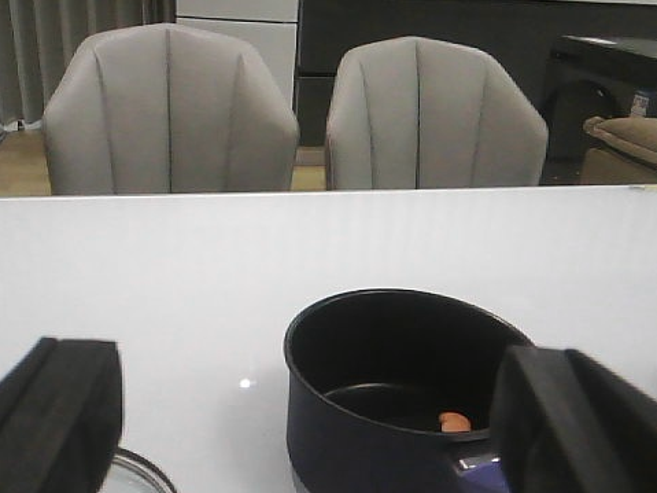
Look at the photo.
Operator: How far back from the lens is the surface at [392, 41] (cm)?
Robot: 146.3 centimetres
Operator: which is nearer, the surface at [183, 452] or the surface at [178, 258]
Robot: the surface at [183, 452]
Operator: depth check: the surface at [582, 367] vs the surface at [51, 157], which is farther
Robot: the surface at [51, 157]
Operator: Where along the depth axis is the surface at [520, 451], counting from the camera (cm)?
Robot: 9.8 centimetres
